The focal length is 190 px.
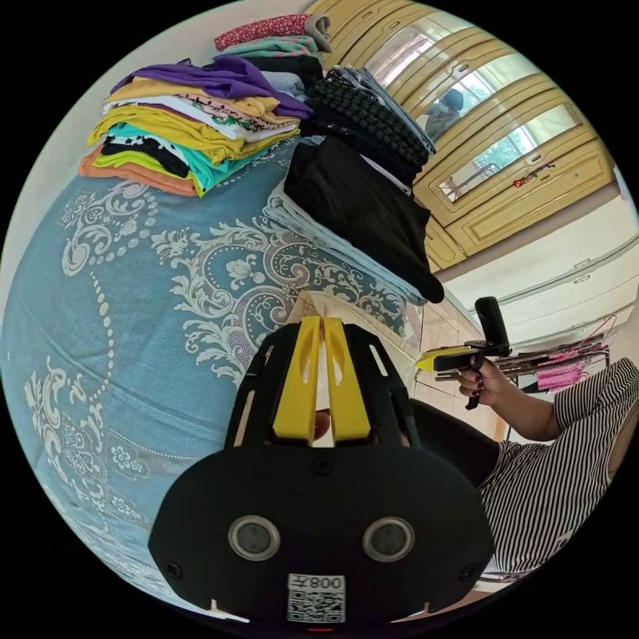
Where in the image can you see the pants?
(305, 305)

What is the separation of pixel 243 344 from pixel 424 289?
35.2 centimetres

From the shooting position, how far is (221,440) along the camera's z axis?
7.56 inches

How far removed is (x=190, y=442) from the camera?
0.176 metres

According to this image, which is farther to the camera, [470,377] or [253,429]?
[470,377]

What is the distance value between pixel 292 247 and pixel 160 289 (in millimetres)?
225

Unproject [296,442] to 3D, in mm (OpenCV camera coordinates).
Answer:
(-10, 43, 61)

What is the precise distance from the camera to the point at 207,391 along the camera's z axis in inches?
8.08

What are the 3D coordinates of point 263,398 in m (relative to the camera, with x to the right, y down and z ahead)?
(-0.025, 0.030, 0.072)

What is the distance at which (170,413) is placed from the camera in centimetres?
17.5

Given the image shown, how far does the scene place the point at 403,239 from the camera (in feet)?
1.152

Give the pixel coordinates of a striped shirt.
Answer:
(552, 466)

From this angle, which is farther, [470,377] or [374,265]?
[374,265]

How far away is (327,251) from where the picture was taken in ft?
1.113

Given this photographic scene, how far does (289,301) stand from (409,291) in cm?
26.8

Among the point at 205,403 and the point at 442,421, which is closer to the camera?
the point at 205,403

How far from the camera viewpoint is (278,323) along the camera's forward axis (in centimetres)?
26.9

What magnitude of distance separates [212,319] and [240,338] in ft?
0.157

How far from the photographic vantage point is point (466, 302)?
1.606 m
